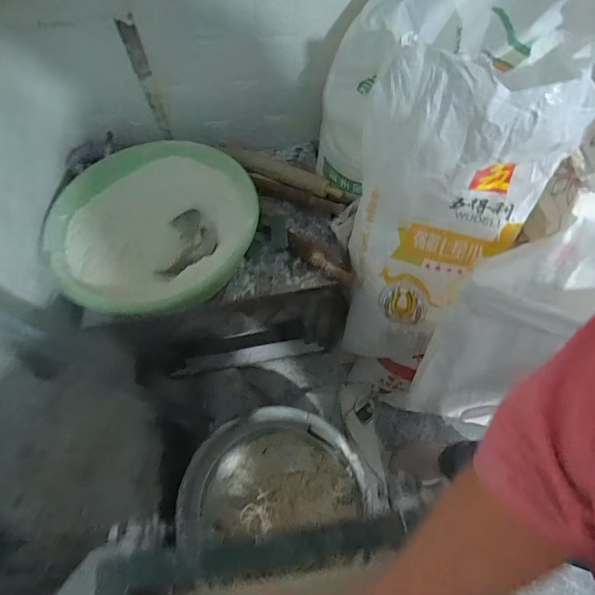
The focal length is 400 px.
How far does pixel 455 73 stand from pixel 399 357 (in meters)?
0.661

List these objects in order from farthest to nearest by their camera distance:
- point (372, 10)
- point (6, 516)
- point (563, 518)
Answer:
point (372, 10)
point (6, 516)
point (563, 518)

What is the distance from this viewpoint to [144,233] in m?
0.879

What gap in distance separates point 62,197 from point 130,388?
41.8 cm

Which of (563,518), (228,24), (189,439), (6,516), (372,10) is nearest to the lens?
(563,518)

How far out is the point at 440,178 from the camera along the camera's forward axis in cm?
70.0

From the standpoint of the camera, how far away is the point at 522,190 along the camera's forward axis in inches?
26.62

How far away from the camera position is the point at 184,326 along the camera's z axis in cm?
113.0

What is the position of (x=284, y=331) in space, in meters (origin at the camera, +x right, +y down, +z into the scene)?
(-0.039, 0.100, 1.196)

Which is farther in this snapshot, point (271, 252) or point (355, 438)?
point (355, 438)

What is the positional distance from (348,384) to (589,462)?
94.9cm

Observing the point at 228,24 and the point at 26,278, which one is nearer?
the point at 26,278

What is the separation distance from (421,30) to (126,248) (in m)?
0.699

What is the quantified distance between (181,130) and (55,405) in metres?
0.662

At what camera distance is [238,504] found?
3.298 feet

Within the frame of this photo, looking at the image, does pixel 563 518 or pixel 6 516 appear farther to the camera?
pixel 6 516

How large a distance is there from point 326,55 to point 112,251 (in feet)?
2.046

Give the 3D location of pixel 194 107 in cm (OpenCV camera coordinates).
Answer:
(-24.0, -44.3, 94.2)

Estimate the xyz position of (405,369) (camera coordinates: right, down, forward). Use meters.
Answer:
(0.287, 0.192, 1.076)

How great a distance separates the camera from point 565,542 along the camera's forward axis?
268 millimetres

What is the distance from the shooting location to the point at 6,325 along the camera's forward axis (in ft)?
1.969

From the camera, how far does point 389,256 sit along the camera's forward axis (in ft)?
2.722

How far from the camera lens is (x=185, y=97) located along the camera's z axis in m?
0.921
